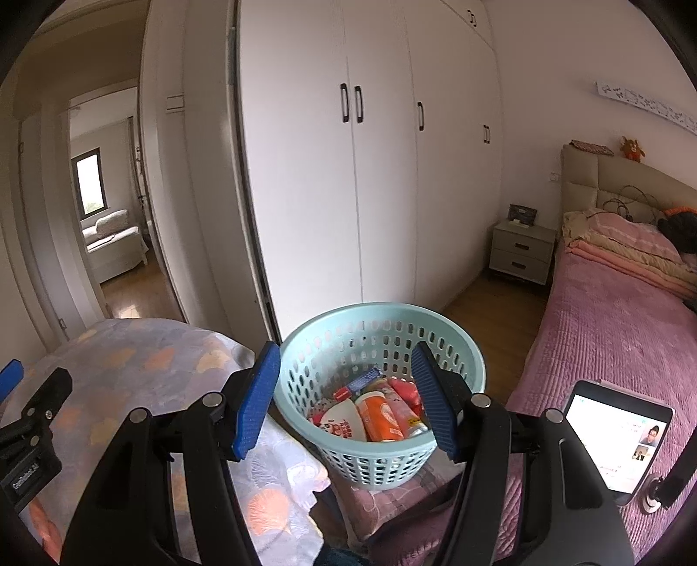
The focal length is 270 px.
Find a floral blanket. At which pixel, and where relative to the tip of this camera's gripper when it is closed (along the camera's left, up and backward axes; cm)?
[144, 362], offset (30.0, -8.0, -16.8)

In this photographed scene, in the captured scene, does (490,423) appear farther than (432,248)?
No

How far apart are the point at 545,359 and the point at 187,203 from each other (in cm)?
132.5

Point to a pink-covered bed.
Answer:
[610, 331]

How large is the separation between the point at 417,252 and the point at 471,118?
936mm

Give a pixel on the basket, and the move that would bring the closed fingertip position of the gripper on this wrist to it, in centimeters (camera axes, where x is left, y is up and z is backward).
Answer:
[375,453], offset (-2.4, -11.9, -7.9)

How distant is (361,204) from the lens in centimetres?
83.0

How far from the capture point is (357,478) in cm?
31.1

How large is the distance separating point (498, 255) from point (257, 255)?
5.823 ft

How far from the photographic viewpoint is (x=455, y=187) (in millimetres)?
1261

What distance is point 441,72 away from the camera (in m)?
0.931

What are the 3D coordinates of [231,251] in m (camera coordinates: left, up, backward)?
(0.353, 0.093, -0.759)

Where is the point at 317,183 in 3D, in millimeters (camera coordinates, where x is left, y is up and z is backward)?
(82, 268, -685)

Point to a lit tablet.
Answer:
(619, 436)

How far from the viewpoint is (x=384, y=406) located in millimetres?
371

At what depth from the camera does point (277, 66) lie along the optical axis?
472mm

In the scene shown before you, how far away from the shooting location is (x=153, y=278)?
2.544 m

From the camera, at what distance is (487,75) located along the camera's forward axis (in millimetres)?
1284

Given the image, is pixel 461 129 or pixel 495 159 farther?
pixel 495 159

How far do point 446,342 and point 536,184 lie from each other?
202.3cm

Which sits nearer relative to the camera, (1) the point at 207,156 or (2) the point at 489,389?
(1) the point at 207,156
